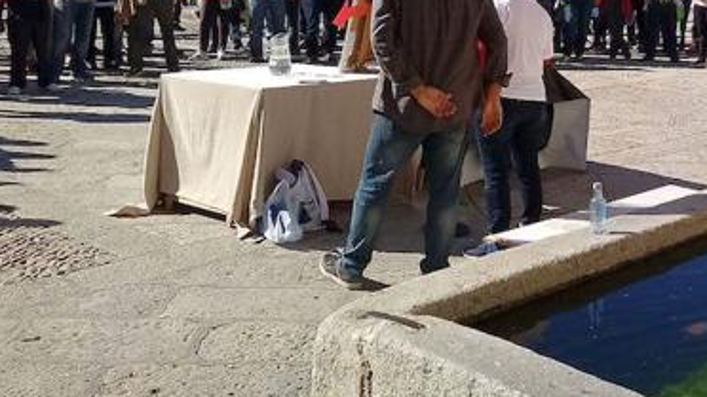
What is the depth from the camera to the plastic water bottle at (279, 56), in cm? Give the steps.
Opposite edges: (279, 33), (279, 75)
True span across the line of sight ≈ 26.1 cm
Apparent span = 75 − 33 = 42 px
Focal length ≈ 1060 px
Distance from the camera = focal length × true span ÷ apparent span = 1060 × 26.1 ÷ 42 = 658.7 cm
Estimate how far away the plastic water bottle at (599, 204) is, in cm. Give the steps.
Opposite edges: (596, 181), (599, 233)
True span across the line of sight ≈ 22.7 cm
Apparent span = √((599 − 596)² + (233 − 181)²) = 52 px
Distance from the camera = focal length × true span ÷ apparent span = 1060 × 22.7 ÷ 52 = 462.7 cm
